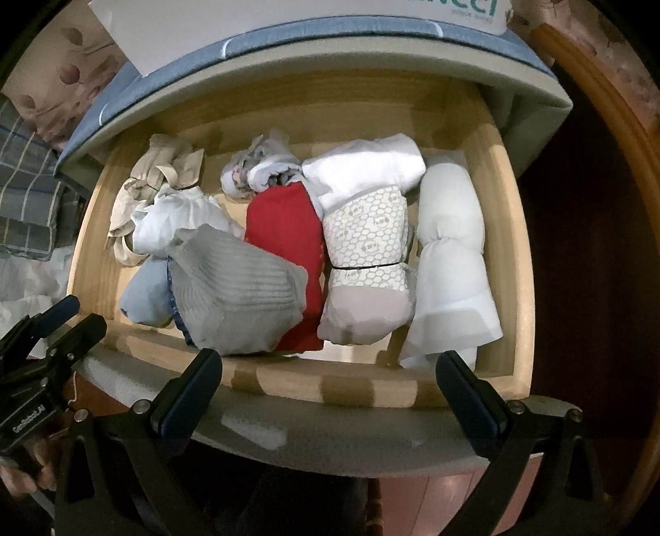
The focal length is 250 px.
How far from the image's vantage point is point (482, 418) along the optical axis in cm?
6.4

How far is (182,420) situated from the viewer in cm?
6.8

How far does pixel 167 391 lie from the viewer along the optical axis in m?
0.072

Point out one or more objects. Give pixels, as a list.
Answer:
- honeycomb-print roll [366, 239]
- white roll [449, 247]
- grey roll [239, 297]
- red roll [285, 230]
